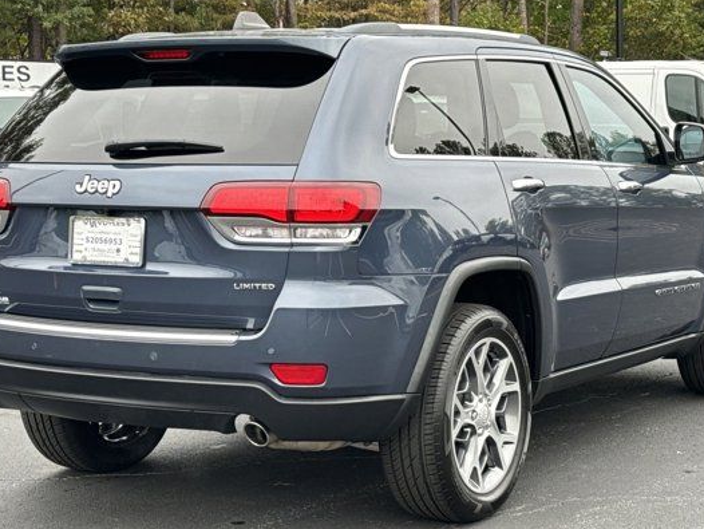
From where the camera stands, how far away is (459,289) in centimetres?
478

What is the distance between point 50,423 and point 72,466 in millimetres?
271

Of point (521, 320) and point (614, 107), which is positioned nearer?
point (521, 320)

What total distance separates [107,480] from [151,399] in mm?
1368

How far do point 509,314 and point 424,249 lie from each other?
0.87 meters

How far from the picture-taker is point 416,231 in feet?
14.4

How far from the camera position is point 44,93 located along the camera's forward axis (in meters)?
5.05

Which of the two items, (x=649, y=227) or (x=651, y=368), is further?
(x=651, y=368)

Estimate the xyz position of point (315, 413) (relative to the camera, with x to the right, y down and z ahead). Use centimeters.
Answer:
(-12, 48, 424)

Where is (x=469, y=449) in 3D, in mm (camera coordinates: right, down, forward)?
(422, 665, 4764)

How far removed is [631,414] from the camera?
21.8ft

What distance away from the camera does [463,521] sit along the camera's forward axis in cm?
473

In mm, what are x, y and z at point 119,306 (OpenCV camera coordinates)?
(-771, 138, 4395)

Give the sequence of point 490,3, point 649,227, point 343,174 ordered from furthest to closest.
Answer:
point 490,3
point 649,227
point 343,174

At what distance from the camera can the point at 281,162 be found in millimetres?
4257

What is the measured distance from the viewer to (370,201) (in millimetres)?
4271

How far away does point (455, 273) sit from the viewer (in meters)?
4.53

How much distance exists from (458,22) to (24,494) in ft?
196

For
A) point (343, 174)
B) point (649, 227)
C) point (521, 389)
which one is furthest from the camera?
point (649, 227)

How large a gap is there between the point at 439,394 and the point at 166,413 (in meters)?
0.92

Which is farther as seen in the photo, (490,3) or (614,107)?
(490,3)

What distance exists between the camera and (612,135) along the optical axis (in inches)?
237

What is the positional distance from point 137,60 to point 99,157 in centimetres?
40
